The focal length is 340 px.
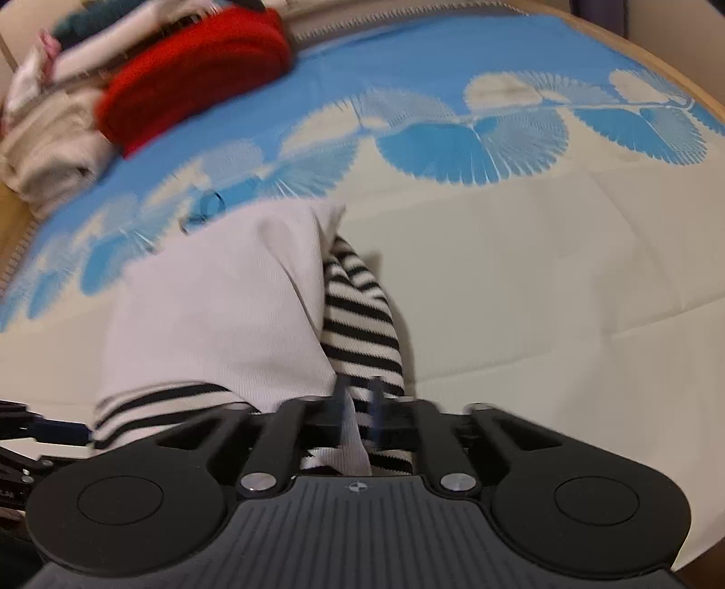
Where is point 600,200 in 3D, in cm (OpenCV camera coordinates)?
(24.4, -10.6, 26.9)

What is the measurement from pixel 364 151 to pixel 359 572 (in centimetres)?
44.6

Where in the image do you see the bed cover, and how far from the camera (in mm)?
(520, 253), 263 mm

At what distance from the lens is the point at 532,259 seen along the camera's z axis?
10.10 inches

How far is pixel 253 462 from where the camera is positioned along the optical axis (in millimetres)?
62

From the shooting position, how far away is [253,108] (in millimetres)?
653

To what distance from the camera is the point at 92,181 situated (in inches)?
30.29

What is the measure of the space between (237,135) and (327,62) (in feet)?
1.14

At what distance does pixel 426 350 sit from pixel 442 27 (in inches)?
37.94

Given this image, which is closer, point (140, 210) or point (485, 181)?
point (485, 181)

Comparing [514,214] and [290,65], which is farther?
[290,65]

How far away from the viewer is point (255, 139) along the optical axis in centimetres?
54.4

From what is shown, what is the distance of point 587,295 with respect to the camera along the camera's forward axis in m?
0.22

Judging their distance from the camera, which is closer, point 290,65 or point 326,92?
point 326,92

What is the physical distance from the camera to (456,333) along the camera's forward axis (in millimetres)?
241

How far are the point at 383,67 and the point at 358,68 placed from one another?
6.7cm

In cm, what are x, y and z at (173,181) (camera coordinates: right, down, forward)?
(-36.8, -24.3, 56.4)

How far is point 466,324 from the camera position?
0.799ft
